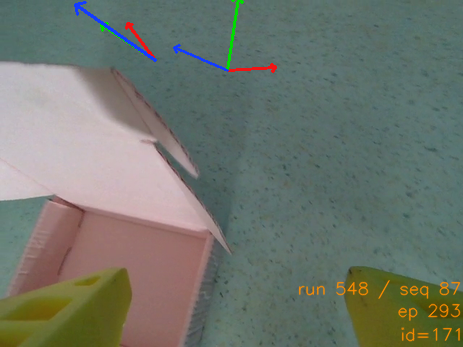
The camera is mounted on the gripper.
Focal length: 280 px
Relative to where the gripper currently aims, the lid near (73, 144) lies 8.5 cm left and 2.2 cm up.
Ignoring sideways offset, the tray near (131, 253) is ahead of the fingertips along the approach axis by 12.8 cm.
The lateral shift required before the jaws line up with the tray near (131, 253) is 9.3 cm left.
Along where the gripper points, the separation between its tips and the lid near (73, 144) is 7.1 cm.
